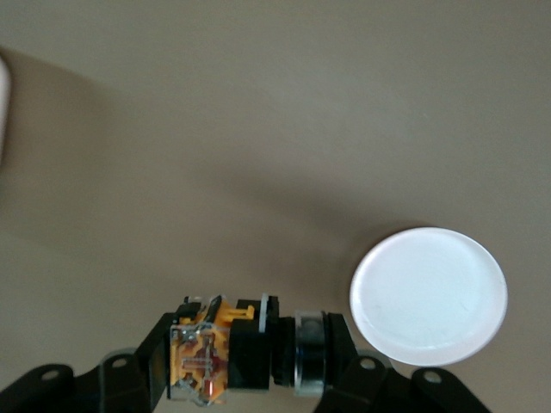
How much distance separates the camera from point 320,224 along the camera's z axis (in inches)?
17.25

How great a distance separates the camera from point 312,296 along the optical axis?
0.457 metres

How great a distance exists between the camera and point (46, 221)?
1.623 ft

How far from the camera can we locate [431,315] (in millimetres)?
437

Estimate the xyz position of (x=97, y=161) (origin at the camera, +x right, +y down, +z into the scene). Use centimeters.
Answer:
(-25.3, -6.6, 46.6)

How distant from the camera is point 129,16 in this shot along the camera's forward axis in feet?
1.394

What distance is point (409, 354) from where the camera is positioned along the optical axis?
443 mm

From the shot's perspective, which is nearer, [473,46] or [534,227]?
[473,46]

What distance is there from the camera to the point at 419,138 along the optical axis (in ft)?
1.320

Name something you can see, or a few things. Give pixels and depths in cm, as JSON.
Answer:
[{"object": "orange switch", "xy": [250, 349], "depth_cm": 13.2}]

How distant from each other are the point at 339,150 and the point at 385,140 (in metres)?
0.056

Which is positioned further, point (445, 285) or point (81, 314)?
point (81, 314)

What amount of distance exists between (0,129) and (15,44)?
11.9 centimetres

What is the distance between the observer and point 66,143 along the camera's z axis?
0.468m

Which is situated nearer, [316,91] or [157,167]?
[316,91]

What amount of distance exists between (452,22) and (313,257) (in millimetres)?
324

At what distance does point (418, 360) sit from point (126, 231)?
441mm

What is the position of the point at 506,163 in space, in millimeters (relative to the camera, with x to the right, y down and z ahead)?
(273, -54, 393)
